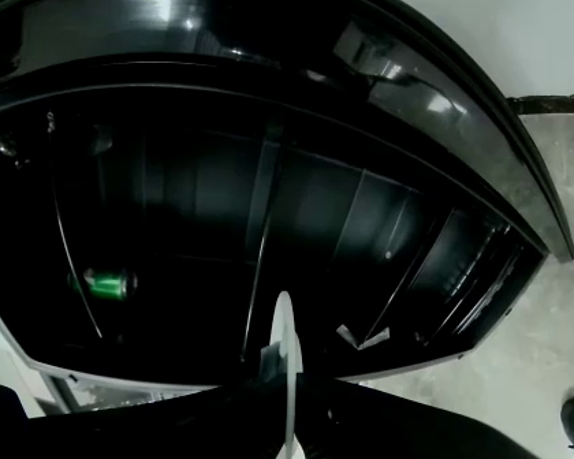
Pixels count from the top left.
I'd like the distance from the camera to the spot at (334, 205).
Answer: 463 mm
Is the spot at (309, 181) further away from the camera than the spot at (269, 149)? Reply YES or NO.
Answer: YES
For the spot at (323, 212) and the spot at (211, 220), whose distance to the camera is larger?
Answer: The spot at (323, 212)
